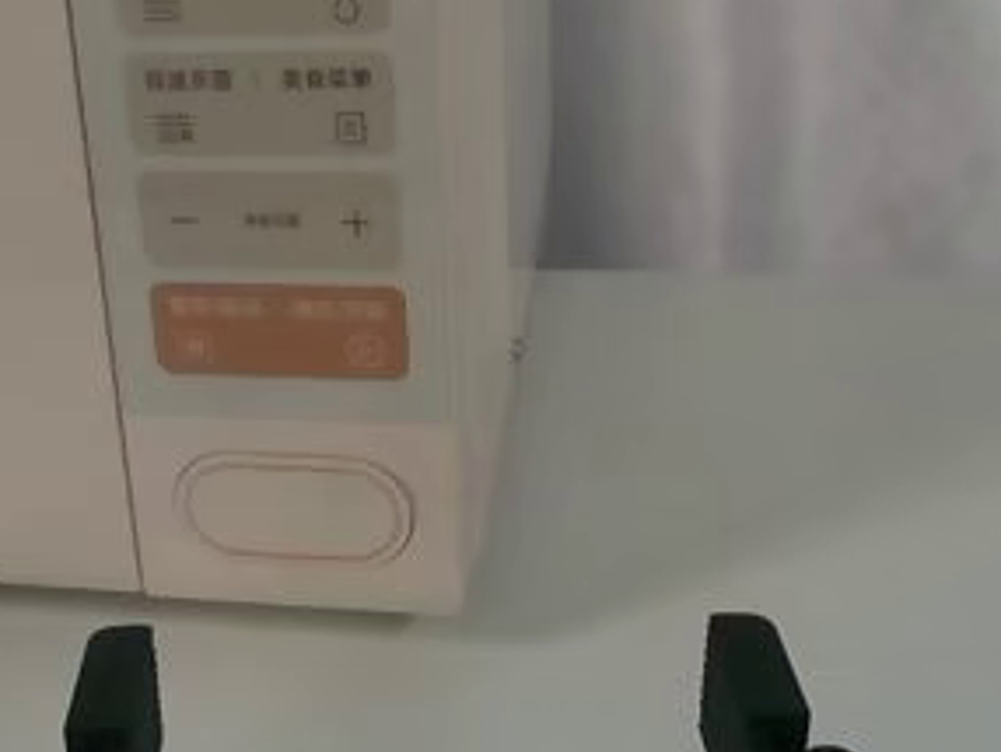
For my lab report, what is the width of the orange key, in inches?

approx. 0.8 in

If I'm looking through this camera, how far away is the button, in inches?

approx. 12.8 in

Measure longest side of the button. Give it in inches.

approx. 2.2 in

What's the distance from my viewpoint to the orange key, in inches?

approx. 12.1 in

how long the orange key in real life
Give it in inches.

approx. 2.2 in

